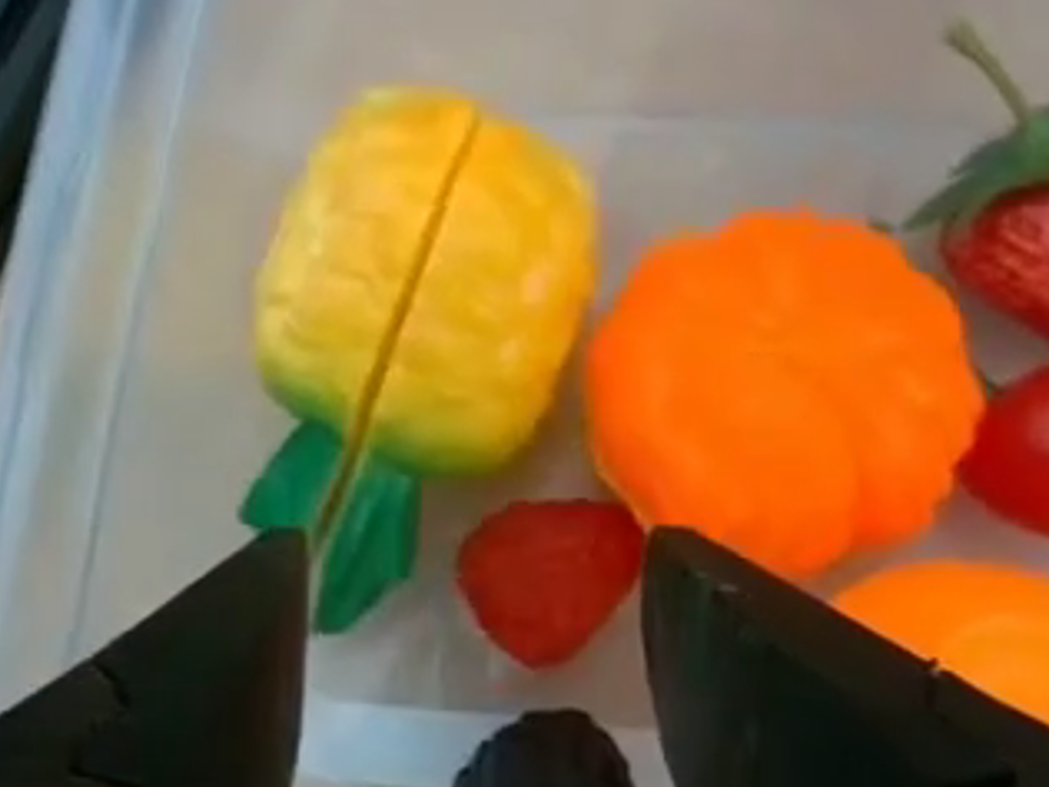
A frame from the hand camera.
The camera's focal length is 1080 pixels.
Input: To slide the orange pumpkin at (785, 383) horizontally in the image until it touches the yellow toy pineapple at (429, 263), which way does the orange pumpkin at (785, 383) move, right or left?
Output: Left
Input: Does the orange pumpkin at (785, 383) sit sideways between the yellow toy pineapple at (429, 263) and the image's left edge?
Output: No
